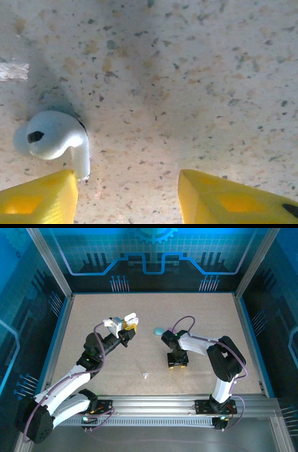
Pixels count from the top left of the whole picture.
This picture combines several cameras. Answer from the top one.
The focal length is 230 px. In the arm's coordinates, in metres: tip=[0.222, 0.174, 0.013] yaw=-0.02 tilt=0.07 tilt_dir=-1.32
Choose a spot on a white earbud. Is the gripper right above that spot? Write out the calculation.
White earbud: pixel (53, 136)
Where the gripper would land: (127, 173)
Offset right in the picture ≈ -0.022 m
Offset up in the picture ≈ 0.031 m
Picture right, in the arm's axes = (cos(yaw), sin(yaw)) = (cos(-0.02), sin(-0.02)) = (1.000, -0.020)
Picture up, in the arm's axes = (-sin(yaw), cos(yaw)) = (0.020, 1.000)
Move = offset right × picture right + offset up × picture up = -0.022 × (1.000, -0.020) + 0.031 × (0.020, 1.000) = (-0.021, 0.031) m
Goal = tip + move = (0.222, 0.174) + (-0.021, 0.031) = (0.201, 0.205) m
Length of the move = √((-0.021)² + 0.031²) = 0.037 m
Lined up (within 0.02 m)? 0.037 ≥ 0.02, so no
